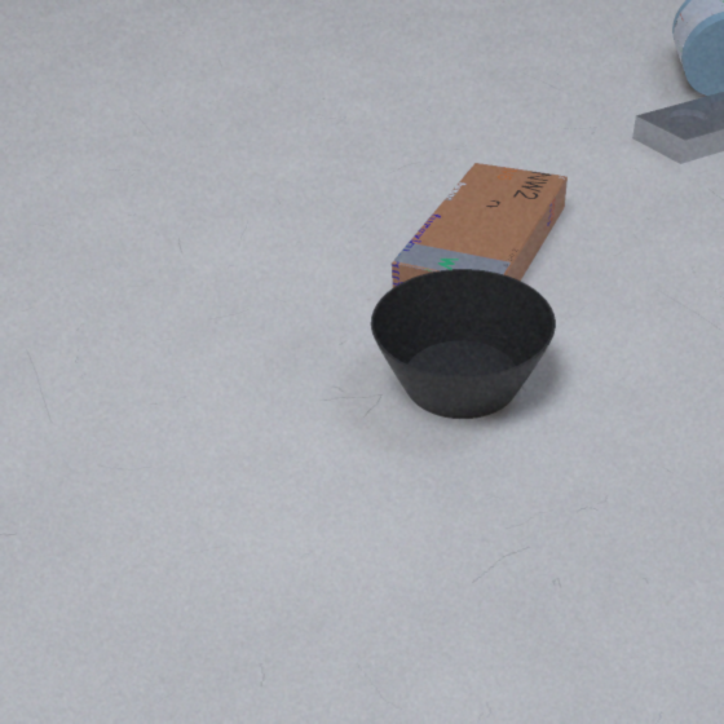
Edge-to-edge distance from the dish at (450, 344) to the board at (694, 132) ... 0.205 m
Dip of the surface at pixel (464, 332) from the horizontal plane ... 68°
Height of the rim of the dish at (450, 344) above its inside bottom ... 0.030 m
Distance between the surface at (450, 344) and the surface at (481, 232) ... 0.071 m
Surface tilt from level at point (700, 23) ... 45°
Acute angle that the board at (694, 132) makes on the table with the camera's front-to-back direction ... 69°
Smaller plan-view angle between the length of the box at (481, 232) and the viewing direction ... 30°
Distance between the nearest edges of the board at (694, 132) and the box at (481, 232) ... 0.091 m
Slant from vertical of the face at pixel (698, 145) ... 0°
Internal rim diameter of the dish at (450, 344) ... 0.072 m
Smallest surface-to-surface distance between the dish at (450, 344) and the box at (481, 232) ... 0.013 m
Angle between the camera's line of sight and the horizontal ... 39°
